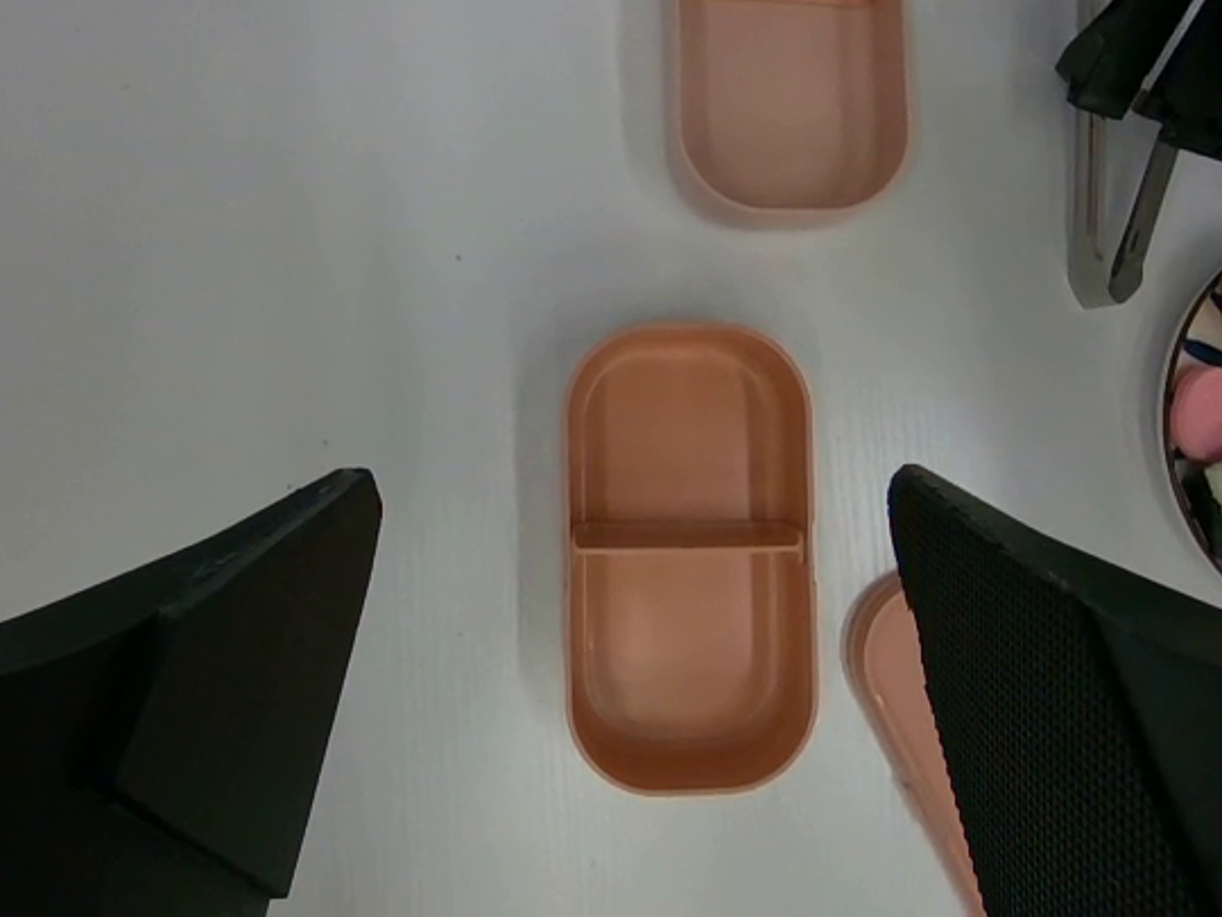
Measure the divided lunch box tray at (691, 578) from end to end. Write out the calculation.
Real size ≈ 19.3 cm
Endpoints: (683, 324), (694, 790)
Size in the image = √((694 − 683)² + (790 − 324)²) = 466 px
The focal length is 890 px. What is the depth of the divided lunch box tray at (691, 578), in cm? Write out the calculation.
Depth = focal length × real size / size in the image = 890 × 19.3 / 466 = 36.9 cm
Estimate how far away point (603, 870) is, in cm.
38.6
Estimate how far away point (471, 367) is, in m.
0.398
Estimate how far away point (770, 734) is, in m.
0.380
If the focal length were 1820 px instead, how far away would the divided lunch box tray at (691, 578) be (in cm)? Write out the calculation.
Depth = focal length × real size / size in the image = 1820 × 19.3 / 466 = 75.4 cm
